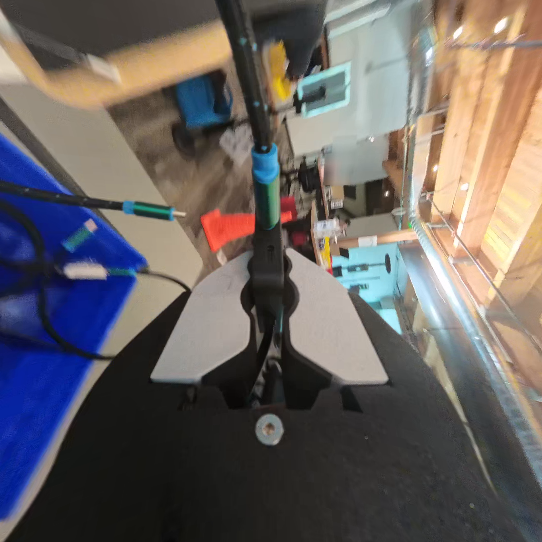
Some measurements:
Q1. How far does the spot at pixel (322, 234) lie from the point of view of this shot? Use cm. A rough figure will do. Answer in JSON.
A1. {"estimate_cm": 289}

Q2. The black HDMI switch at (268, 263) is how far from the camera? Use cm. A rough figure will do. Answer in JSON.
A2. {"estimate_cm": 10}

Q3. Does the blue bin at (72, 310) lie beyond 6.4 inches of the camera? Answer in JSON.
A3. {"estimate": true}

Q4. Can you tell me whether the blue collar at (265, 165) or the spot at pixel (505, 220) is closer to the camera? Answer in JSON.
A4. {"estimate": "blue collar at (265, 165)"}

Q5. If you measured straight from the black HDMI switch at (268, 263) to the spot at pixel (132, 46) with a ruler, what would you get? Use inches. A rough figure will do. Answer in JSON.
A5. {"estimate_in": 12}

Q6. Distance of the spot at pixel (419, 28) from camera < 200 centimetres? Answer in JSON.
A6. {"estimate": false}

